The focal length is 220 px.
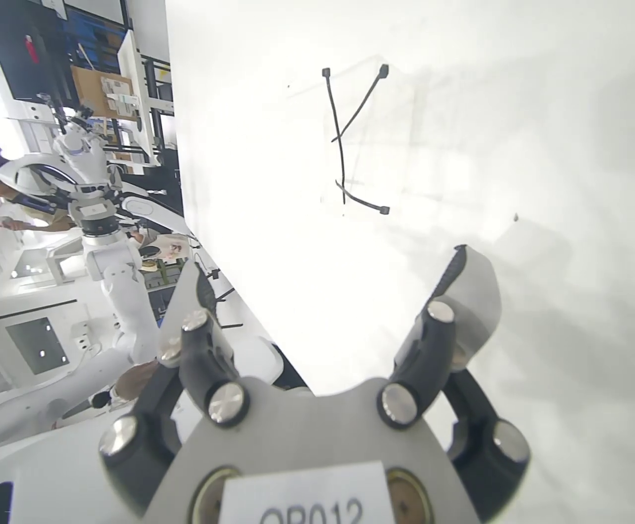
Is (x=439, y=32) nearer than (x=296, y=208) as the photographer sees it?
Yes

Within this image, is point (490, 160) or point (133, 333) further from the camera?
point (133, 333)

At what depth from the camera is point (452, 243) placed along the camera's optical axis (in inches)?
5.42

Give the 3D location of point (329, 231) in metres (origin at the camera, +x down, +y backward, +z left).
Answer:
(-0.014, -0.225, 0.002)

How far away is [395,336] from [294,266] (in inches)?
6.08

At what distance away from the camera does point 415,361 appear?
0.068 meters

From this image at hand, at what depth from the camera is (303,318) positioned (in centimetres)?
29.3

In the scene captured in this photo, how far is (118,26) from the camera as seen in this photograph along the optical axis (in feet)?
9.854

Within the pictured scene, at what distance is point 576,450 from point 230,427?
0.569ft

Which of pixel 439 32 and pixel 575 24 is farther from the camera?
pixel 439 32

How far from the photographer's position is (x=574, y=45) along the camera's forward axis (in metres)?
0.089

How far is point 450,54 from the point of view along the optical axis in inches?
4.77

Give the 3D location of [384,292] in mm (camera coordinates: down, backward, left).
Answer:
(39, -184, -44)

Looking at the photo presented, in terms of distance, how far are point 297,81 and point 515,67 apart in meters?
0.187

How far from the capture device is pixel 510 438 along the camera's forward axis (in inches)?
2.58

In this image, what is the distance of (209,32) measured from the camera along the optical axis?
1.124 feet

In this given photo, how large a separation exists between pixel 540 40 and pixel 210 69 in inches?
17.59
